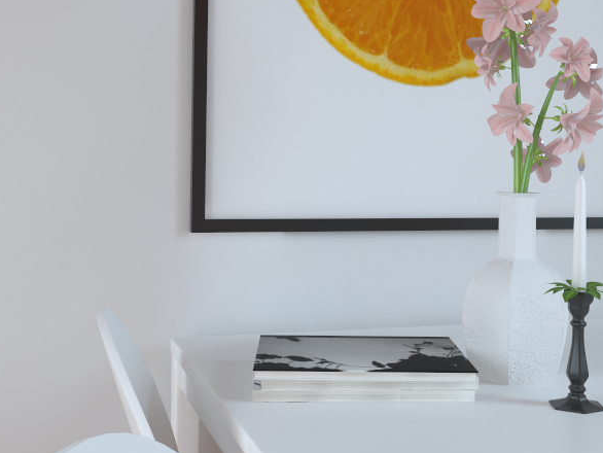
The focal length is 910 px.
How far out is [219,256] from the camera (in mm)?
1477

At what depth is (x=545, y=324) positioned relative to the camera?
114 cm

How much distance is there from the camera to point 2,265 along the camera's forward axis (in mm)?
1384

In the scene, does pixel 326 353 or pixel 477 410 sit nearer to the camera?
pixel 477 410

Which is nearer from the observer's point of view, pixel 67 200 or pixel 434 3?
pixel 67 200

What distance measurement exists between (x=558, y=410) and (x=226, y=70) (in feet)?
2.42

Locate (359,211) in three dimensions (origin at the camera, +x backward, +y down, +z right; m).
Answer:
(-1.53, -0.03, 0.10)

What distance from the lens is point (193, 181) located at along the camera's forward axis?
1.44m

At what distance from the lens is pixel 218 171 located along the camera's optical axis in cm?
146

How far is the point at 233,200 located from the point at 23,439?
0.48 metres

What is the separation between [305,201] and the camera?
4.93 ft

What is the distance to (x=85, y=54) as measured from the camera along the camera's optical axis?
1.40 meters

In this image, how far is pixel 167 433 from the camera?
4.19 ft

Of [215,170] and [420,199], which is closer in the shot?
[215,170]

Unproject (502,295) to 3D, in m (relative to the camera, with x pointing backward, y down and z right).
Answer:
(-1.14, 0.09, 0.25)

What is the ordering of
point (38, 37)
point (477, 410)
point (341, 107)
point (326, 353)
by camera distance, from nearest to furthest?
1. point (477, 410)
2. point (326, 353)
3. point (38, 37)
4. point (341, 107)

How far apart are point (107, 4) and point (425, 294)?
2.35 feet

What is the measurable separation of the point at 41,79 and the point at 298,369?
0.64 m

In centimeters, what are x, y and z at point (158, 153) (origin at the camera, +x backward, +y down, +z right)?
(-144, -11, -22)

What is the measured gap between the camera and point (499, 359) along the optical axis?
115cm

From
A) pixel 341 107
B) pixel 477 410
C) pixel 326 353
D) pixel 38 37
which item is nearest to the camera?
pixel 477 410

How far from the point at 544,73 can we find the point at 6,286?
0.98m

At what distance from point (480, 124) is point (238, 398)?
0.74 metres
